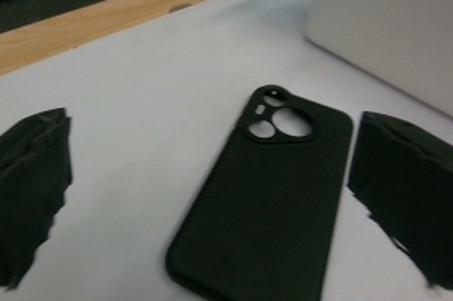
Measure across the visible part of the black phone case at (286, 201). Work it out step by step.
Real size ~ 7.7 cm
Edges: (204, 185), (336, 211)
Size in the image = sqrt((336 - 204)**2 + (211 - 185)**2) = 135 px
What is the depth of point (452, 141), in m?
0.247
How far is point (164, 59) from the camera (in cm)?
30.1
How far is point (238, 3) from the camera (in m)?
0.379
